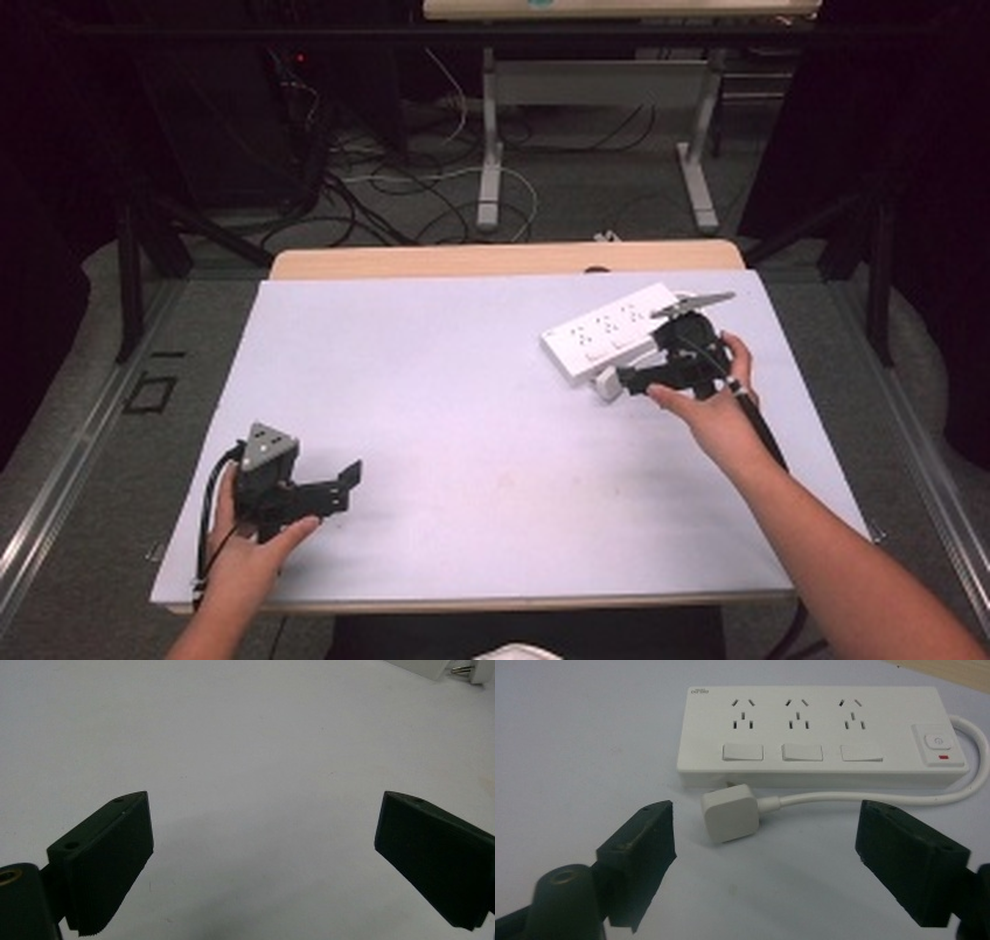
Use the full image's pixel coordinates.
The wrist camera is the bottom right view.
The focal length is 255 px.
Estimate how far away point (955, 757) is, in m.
0.182
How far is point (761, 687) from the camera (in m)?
0.217
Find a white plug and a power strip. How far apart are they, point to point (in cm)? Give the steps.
White plug: at (729, 812), depth ≈ 16.4 cm
Power strip: at (813, 732), depth ≈ 19.6 cm
Gap in the image plane ≈ 8.7 cm
Depth gap = 19.6 − 16.4 = 3.2 cm
Straight-line distance = √(gap in the image plane² + depth gap²) = √(8.7² + 3.2²) = 9.3 cm
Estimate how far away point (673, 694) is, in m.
0.249
